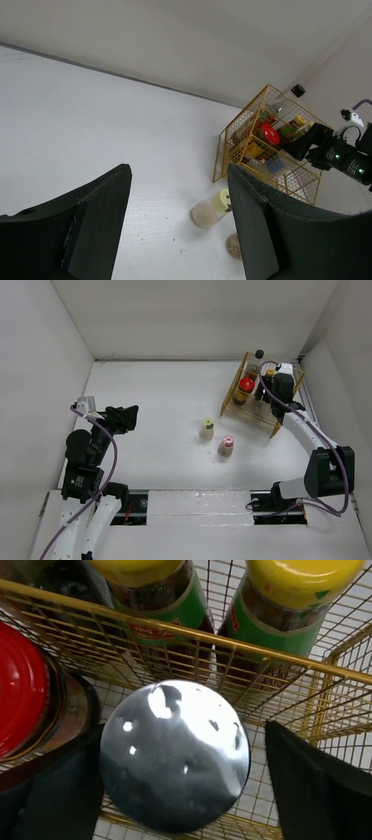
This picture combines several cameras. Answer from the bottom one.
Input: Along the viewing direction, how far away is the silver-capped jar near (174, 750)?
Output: Around 11.4 centimeters.
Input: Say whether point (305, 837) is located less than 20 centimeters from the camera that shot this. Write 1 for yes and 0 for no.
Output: 1
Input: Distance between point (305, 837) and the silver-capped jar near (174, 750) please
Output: Around 5.0 centimeters.
